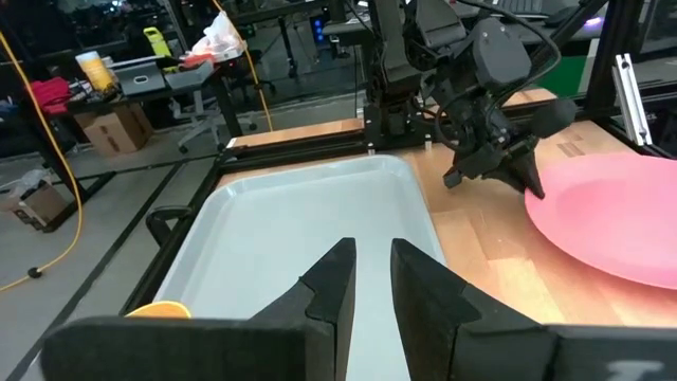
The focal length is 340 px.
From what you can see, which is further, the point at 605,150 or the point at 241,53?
the point at 241,53

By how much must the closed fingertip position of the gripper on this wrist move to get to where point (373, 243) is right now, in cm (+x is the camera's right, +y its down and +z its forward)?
(3.4, 4.8, 35.4)

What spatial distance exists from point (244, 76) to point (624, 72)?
3408 mm

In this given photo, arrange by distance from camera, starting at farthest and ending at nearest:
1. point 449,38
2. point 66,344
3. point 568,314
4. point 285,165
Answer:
point 285,165
point 449,38
point 568,314
point 66,344

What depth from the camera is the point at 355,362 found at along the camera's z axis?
0.333 meters

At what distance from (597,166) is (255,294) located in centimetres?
52.1

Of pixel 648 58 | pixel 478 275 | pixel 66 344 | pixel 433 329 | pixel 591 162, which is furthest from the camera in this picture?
pixel 648 58

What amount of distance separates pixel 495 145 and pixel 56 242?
8.865 feet

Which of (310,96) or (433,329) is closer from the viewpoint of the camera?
(433,329)

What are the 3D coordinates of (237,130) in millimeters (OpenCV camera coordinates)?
(-716, -434, 2354)

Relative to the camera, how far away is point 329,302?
6.5cm

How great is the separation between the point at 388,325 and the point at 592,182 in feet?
1.216

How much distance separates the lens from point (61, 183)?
8.870 feet

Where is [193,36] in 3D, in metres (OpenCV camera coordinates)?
(-1.258, -1.332, 2.878)

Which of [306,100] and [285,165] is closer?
[285,165]

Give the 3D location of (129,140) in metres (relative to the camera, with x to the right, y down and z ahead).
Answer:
(-1.934, -0.489, 3.100)

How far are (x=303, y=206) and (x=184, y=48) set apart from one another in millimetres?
2864

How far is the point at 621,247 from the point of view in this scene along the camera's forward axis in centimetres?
38.9

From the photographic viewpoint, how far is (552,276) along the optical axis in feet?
1.223

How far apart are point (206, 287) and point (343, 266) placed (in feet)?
1.385

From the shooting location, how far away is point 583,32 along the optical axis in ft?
2.603

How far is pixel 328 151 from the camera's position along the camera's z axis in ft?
2.195

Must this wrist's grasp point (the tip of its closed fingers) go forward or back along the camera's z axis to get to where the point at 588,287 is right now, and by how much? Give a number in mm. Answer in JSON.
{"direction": "forward", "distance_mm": 246}

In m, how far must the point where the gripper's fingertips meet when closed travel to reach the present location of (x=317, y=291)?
0.043

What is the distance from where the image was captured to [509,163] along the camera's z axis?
17.63 inches

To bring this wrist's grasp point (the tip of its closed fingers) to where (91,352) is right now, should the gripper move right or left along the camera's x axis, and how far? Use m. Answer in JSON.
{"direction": "left", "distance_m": 0.036}

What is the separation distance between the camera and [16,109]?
176.5cm
